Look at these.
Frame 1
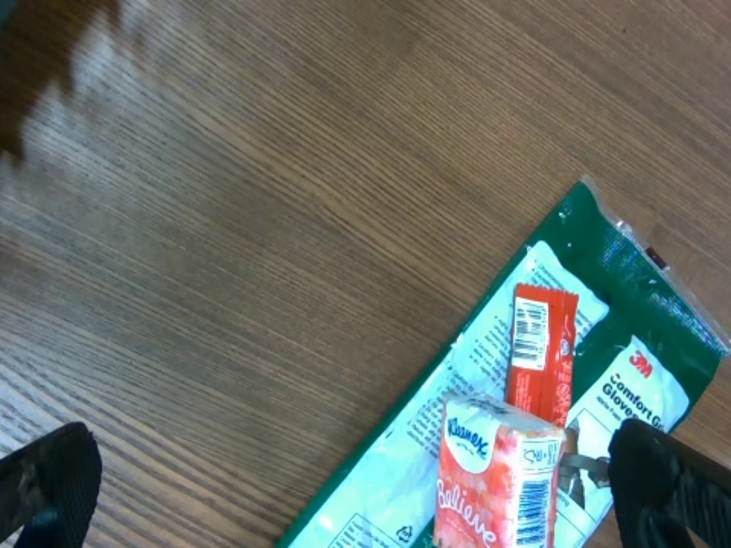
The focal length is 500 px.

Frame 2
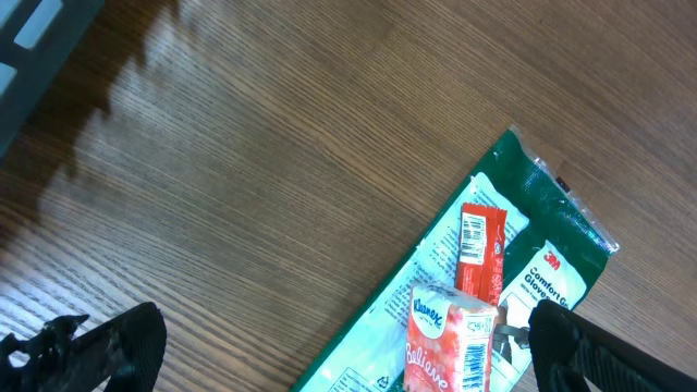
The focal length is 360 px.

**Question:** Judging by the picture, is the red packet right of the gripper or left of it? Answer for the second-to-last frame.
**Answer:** right

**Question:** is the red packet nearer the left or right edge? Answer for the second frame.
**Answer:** right

